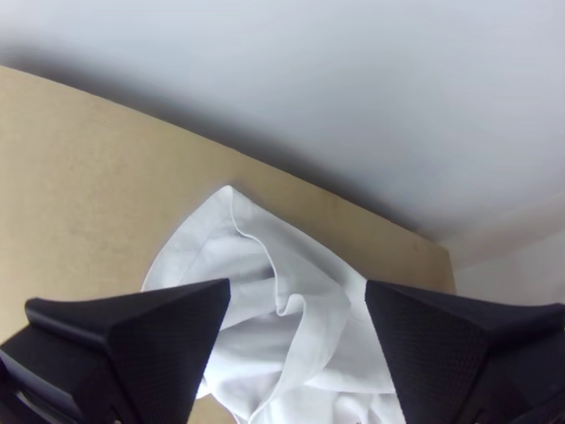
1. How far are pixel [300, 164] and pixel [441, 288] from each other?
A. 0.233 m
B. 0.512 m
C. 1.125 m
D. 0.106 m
B
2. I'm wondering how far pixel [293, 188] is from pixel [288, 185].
0.009 m
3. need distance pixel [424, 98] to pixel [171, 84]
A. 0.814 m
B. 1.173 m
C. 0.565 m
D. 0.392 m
D
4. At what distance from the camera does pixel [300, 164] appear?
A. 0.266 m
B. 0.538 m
B
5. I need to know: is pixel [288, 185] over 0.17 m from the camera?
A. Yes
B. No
A
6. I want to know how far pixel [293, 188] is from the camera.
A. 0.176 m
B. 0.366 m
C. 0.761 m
B
